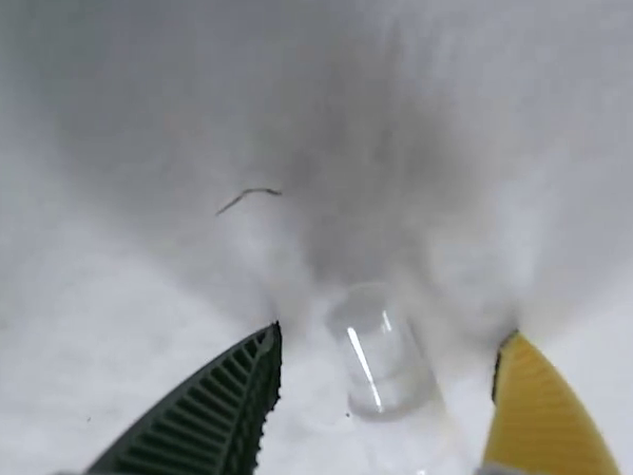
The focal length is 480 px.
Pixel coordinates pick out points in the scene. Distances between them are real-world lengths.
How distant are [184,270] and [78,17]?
2.33 inches

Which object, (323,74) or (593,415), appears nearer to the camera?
(323,74)

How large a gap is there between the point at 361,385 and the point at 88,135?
0.094 meters

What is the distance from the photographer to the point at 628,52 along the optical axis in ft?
0.295

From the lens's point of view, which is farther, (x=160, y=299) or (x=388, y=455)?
(x=388, y=455)

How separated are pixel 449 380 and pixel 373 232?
51 mm

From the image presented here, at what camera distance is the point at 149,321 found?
12.7 centimetres

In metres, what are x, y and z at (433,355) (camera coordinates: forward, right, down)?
(0.127, 0.031, 0.031)

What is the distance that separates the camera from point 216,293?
4.79 inches

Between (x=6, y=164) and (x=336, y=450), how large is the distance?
0.390ft

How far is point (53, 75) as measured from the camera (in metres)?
0.098

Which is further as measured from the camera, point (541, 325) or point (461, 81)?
point (541, 325)

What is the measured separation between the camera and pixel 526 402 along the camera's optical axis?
0.311 feet

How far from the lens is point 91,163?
0.350ft

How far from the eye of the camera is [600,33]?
89mm

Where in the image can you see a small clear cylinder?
[383, 349]

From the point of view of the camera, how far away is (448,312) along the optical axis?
0.397 feet

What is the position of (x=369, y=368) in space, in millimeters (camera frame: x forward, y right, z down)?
(130, 15, 36)
